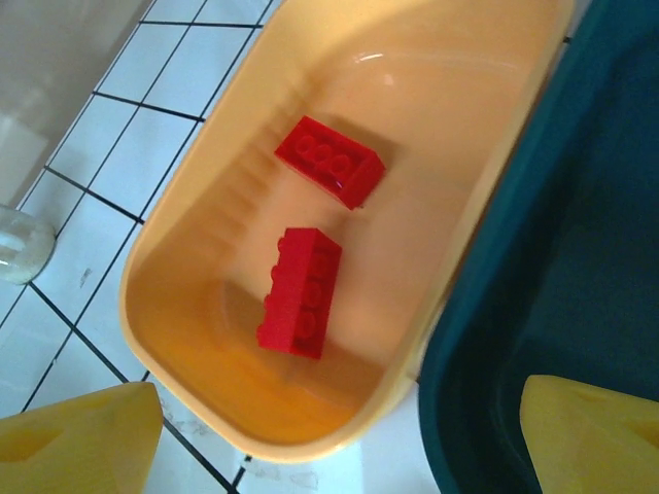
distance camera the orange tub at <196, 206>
0.236 meters
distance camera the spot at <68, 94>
0.505 meters
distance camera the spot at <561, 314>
0.173 meters
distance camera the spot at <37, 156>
0.502 meters
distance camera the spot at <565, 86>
0.146 meters
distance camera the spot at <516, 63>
0.218 meters
